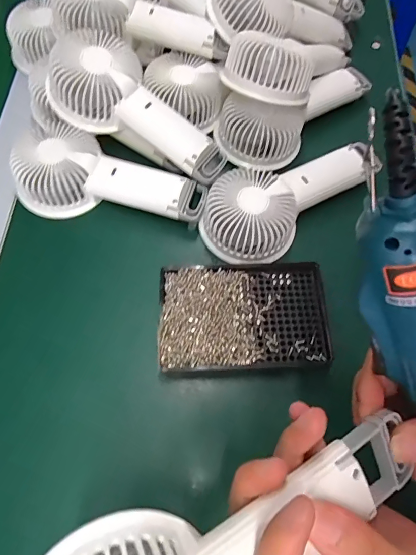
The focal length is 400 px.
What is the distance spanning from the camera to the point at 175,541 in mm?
174

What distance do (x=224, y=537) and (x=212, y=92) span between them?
1.237 ft

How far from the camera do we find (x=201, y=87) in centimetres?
39.6

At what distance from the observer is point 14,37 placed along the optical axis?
0.425 meters

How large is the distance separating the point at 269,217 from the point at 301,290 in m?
0.070

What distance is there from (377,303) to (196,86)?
0.304 meters

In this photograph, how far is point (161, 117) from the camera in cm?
36.7

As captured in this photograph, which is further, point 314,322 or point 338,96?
point 338,96

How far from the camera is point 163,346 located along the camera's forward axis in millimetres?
316

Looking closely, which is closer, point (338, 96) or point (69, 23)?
point (69, 23)

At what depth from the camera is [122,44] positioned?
365mm

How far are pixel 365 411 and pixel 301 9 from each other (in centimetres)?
41.1

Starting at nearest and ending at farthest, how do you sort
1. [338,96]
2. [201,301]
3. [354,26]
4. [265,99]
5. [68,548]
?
[68,548]
[201,301]
[265,99]
[338,96]
[354,26]

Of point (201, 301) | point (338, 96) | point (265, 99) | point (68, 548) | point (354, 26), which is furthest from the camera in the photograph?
point (354, 26)

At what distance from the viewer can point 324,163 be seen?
1.250ft

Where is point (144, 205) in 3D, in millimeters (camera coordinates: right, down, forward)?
(-58, -65, 367)

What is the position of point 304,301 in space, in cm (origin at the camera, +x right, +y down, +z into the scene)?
(8.3, 2.1, 34.4)

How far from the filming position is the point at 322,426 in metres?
0.188

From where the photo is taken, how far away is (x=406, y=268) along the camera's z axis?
161 mm

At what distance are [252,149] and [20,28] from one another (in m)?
0.276

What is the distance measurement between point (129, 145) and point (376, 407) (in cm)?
32.0

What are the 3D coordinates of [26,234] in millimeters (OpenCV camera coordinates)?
(-169, -40, 376)
